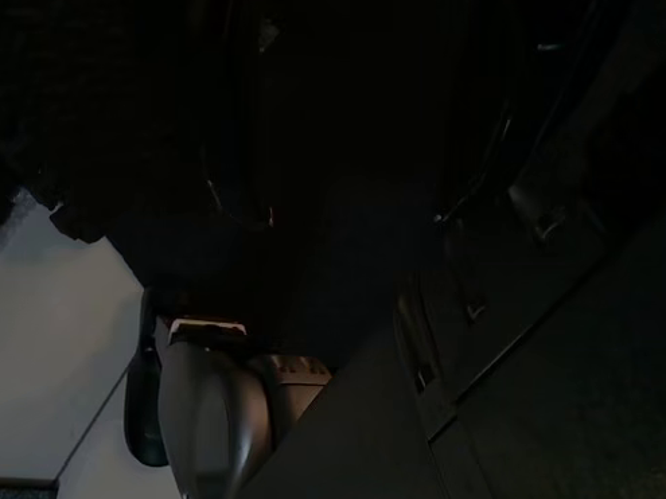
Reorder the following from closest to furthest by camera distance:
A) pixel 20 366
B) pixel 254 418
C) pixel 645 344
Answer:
pixel 645 344 < pixel 254 418 < pixel 20 366

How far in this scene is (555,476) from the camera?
0.140 m

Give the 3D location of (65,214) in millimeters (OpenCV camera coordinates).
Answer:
(-236, -31, 460)

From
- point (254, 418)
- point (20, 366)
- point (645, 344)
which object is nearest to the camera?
point (645, 344)

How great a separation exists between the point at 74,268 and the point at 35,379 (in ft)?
0.368

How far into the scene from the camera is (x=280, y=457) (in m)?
0.218

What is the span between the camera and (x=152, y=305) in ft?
1.653

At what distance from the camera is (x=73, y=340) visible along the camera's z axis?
0.499 meters

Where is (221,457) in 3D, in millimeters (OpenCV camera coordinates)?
(-53, 98, 243)

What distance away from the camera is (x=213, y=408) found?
0.853ft

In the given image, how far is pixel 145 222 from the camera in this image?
0.555 meters

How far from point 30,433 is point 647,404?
0.507 m

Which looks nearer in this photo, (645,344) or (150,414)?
(645,344)

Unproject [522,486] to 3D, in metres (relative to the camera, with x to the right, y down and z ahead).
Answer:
(0.053, 0.066, 0.146)

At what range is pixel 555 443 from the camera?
142mm

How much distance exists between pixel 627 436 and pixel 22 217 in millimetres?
539

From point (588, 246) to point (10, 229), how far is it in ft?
1.715

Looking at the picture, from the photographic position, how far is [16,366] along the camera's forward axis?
0.474 meters

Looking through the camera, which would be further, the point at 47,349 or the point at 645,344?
the point at 47,349

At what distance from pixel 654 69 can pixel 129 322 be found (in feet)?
1.608

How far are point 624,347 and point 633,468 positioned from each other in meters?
0.029

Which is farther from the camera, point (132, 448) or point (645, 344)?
point (132, 448)

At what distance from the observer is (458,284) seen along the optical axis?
6.70 inches
